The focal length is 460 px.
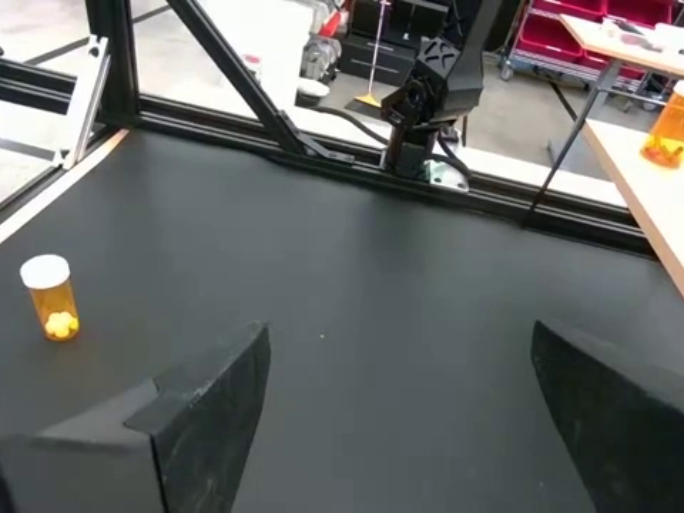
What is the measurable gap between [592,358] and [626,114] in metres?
3.95

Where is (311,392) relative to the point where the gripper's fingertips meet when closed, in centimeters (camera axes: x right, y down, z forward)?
(-3.6, 8.1, 23.1)

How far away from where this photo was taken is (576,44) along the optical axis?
3462 mm

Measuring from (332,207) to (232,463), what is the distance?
1.469 feet

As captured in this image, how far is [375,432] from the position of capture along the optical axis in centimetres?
32.4

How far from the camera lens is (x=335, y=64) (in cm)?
309.4

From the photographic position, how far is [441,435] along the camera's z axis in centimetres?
33.1

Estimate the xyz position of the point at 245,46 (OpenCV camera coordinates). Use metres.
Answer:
(-0.439, -0.962, 2.117)

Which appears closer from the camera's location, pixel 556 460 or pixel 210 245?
pixel 556 460

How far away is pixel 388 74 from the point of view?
320.9 centimetres

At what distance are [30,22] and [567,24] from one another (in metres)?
3.05

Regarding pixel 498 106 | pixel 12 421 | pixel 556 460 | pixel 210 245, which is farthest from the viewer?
pixel 498 106

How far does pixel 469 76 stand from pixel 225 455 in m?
0.50

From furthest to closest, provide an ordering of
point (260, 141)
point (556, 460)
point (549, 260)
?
point (260, 141), point (549, 260), point (556, 460)

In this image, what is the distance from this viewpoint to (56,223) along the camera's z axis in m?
0.43

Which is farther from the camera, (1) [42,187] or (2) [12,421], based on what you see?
(1) [42,187]

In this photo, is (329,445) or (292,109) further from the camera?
(292,109)

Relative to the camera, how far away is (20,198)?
44.5 cm

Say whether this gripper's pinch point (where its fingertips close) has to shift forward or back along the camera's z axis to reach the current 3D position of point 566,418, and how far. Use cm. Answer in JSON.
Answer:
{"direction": "back", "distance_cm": 1.9}

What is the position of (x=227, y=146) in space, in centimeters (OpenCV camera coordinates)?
(-14.2, -13.7, 57.6)

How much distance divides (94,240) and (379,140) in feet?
1.24

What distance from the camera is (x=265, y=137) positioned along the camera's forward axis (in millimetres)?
583

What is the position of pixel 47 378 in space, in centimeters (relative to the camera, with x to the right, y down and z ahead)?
(-19.7, 8.2, 31.2)

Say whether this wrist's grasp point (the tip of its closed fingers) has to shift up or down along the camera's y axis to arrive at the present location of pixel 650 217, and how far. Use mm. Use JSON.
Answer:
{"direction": "up", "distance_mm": 48}

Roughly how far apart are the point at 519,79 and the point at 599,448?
4.37 metres

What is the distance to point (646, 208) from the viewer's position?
338 mm

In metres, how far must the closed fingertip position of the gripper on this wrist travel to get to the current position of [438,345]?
0.30
